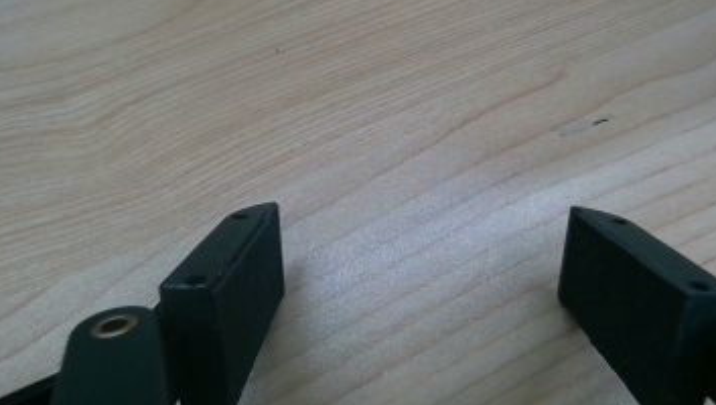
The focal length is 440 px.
Q: Is pixel <78, 341> nearer to the camera than pixel <347, 264>, or the other way round?
A: Pixel <78, 341>
Q: Which is farther away in this picture, pixel <92, 341> or pixel <165, 252>?
A: Pixel <165, 252>
Q: What's the depth of pixel <495, 355> in this frame? Round it.
A: Roughly 4 inches
Q: how far is it pixel <165, 252> to pixel <538, 90>
Round it.
A: Roughly 5 inches
Q: Do you think pixel <656, 221> or pixel <538, 90> is closer to the camera?
A: Pixel <656, 221>
Q: So how far is pixel <92, 341> from pixel <495, 355>? Round it.
A: Roughly 3 inches
